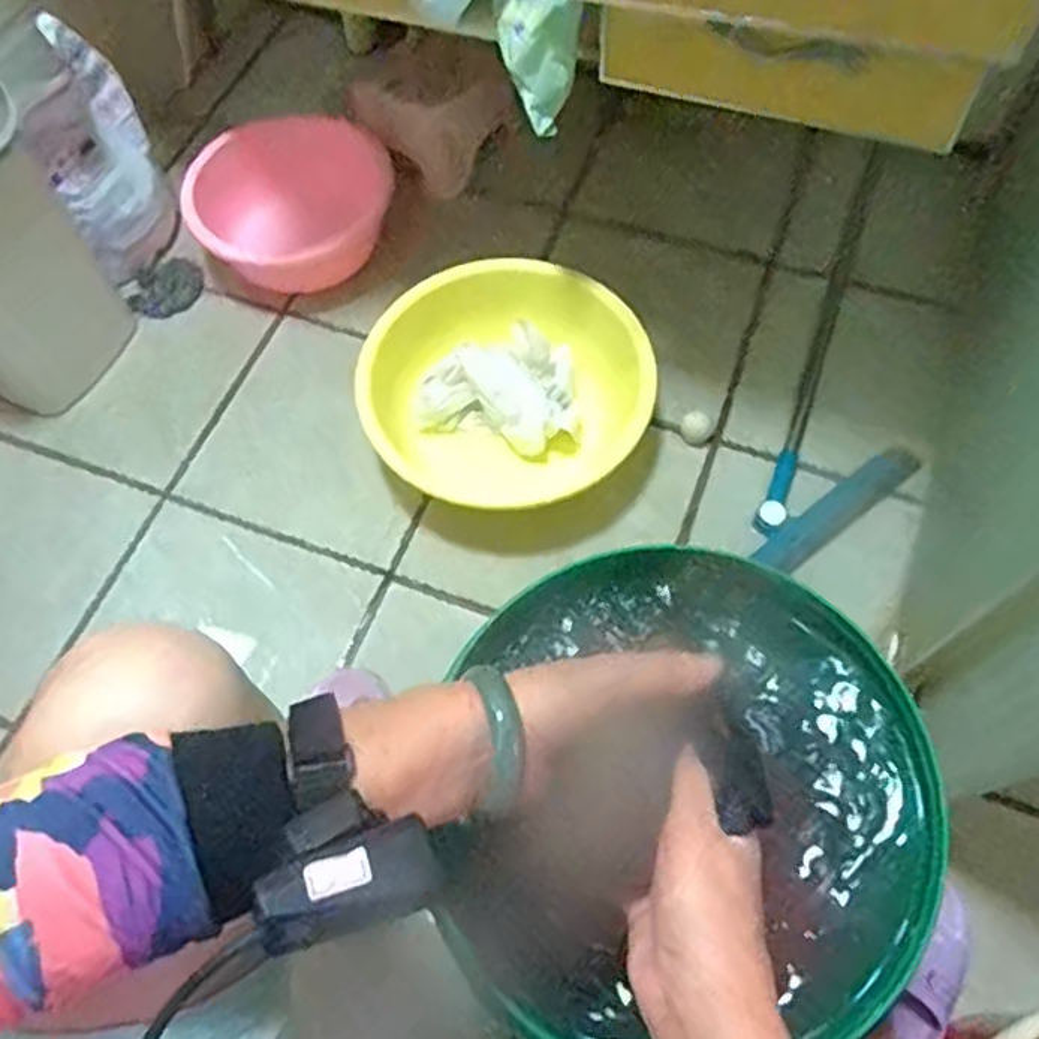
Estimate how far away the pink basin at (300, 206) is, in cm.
113.9
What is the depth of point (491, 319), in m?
0.94
